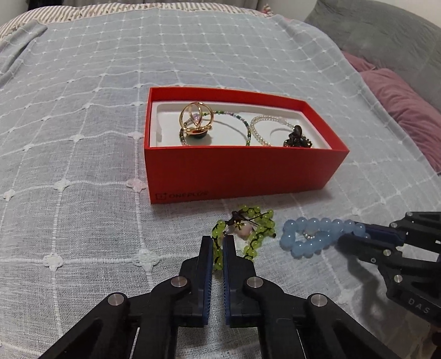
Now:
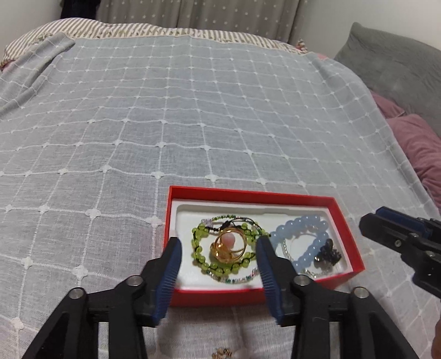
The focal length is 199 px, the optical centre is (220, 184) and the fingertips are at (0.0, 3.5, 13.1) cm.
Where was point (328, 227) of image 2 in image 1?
[303, 125]
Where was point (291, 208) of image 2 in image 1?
[265, 108]
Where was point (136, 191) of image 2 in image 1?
[117, 116]
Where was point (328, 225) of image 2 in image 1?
[303, 124]
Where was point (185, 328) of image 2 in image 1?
[172, 222]
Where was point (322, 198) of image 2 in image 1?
[295, 100]
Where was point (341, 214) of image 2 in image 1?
[316, 114]
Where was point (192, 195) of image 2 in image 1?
[171, 96]
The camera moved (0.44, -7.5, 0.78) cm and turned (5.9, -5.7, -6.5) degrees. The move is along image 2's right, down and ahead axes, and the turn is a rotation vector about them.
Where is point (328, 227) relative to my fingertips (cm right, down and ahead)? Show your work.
Same point in image 1: (303, 125)
Lens distortion: too large to triangulate
Depth ≈ 17.4 cm
Right of the camera ≈ 10.8 cm
Down from the camera ≈ 4.2 cm
From the fingertips = (right, down, depth) − fingertips = (10.8, 4.2, 17.4) − (0.0, 3.5, 13.1) = (10.8, 0.7, 4.3) cm
Would the fingertips close on that exact spot? no
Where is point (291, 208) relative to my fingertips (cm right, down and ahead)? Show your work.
Same point in image 1: (265, 108)
Lens distortion: too large to triangulate
Depth ≈ 18.2 cm
Right of the camera ≈ 6.9 cm
Down from the camera ≈ 2.2 cm
From the fingertips = (right, down, depth) − fingertips = (6.9, 2.2, 18.2) − (0.0, 3.5, 13.1) = (6.9, -1.3, 5.1) cm
Would the fingertips close on that exact spot? no
